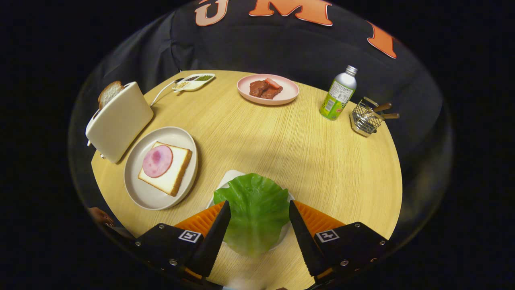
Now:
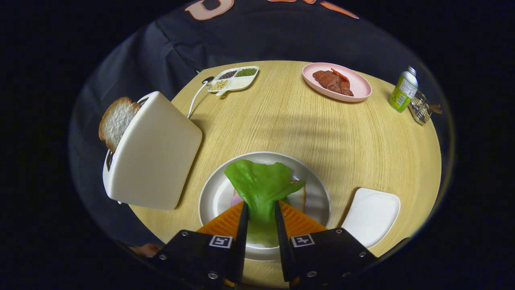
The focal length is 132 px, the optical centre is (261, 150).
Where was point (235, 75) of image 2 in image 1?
[196, 79]
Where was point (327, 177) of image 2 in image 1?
[210, 154]
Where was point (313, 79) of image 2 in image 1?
[247, 87]
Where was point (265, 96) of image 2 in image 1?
[203, 96]
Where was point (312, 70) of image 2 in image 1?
[251, 80]
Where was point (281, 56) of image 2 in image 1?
[245, 68]
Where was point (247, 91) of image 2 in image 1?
[196, 92]
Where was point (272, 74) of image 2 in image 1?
[222, 81]
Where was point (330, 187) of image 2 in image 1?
[210, 162]
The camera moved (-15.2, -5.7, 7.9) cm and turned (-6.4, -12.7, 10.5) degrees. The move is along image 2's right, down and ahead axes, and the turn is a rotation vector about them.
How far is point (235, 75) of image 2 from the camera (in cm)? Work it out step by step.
In image 1: (196, 79)
Lens distortion: too large to triangulate
Depth by eye ≈ 37.1 cm
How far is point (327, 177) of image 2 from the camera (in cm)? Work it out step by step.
In image 1: (210, 154)
Lens distortion: too large to triangulate
Depth by eye ≈ 19.4 cm
